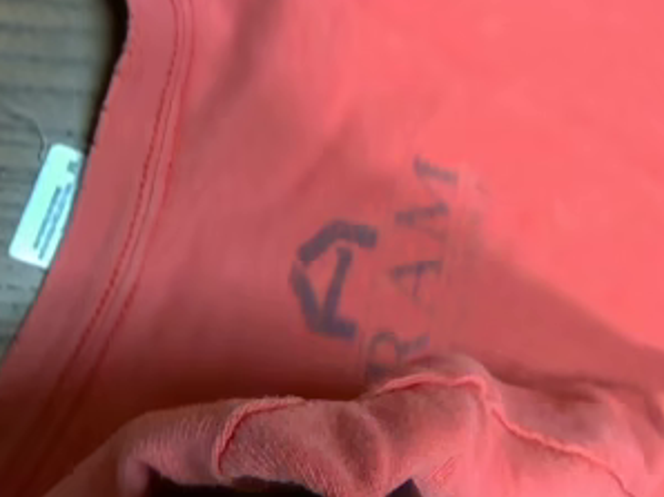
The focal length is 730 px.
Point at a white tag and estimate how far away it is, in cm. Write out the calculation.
Location: (54, 190)
Opposite edges: (28, 261), (72, 150)
Apparent span = √((72 - 28)² + (261 - 150)²) = 119 px
True span ≈ 3.2 cm
Depth = focal length × true span / apparent span = 730 × 3.2 / 119 = 19.6 cm
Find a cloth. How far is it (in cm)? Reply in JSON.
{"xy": [533, 125], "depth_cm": 27.2}
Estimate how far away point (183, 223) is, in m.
0.208
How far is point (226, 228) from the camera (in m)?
0.214
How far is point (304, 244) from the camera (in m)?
0.225
